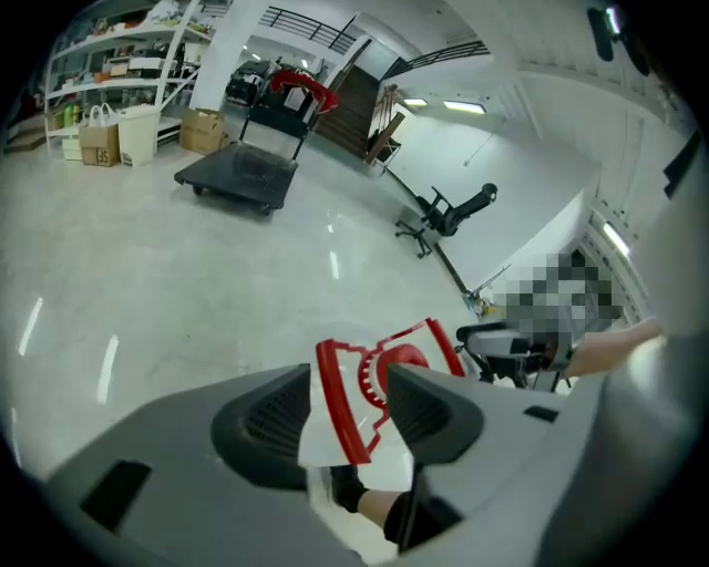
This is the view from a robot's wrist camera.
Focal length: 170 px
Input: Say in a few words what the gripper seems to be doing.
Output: Holding a red and white object
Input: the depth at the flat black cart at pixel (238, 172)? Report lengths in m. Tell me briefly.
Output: Close to 0.78 m.
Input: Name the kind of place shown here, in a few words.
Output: Indoor workshop or storage area
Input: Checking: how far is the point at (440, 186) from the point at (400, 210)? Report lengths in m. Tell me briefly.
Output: Roughly 1.60 m.
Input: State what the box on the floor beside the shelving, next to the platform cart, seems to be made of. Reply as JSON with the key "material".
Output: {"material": "cardboard"}
